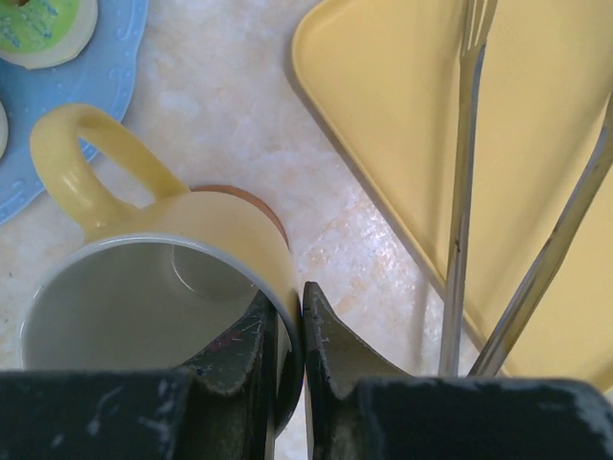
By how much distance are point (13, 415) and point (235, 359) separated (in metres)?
0.051

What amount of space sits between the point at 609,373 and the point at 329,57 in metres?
0.280

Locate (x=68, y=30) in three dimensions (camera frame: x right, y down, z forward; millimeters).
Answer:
(-130, -109, 224)

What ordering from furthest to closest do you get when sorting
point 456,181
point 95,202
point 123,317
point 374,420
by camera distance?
point 456,181 → point 123,317 → point 95,202 → point 374,420

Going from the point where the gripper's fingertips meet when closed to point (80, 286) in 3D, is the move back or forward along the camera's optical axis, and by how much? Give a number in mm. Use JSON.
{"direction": "back", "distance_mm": 23}

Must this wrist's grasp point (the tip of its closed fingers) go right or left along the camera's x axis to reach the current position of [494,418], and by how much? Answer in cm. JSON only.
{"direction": "right", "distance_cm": 1.9}

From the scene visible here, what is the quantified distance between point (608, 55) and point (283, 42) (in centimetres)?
21.5

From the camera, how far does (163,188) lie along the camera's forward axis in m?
0.147

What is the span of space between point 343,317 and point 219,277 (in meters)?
0.112

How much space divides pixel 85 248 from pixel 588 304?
0.999 feet

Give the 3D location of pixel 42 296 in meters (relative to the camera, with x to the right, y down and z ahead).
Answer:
(-0.071, 0.018, 0.111)

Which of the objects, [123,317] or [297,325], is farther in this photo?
[123,317]

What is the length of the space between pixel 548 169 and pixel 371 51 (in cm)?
14.0

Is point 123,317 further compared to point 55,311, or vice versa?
point 123,317

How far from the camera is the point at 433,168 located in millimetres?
266

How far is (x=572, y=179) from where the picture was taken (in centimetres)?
27.4

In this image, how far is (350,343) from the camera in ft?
0.296

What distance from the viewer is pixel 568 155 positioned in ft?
0.897

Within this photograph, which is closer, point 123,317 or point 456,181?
point 123,317

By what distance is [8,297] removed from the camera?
25.2cm

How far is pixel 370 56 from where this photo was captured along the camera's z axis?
0.261 m

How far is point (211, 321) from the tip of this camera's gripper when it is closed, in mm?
50

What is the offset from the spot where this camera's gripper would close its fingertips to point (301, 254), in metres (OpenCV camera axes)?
(0.001, -0.006, 0.116)

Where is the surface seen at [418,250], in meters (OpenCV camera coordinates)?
(0.069, 0.013, 0.258)

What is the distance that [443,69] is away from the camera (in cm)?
26.5

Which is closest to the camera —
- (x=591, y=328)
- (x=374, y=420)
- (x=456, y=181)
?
(x=374, y=420)

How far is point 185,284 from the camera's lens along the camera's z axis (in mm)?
183
